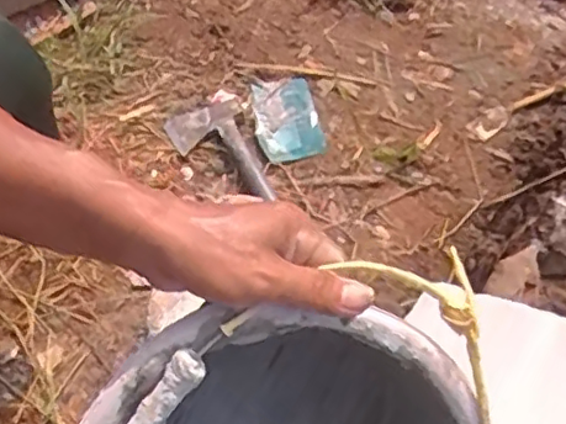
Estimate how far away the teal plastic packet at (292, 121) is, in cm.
87.1
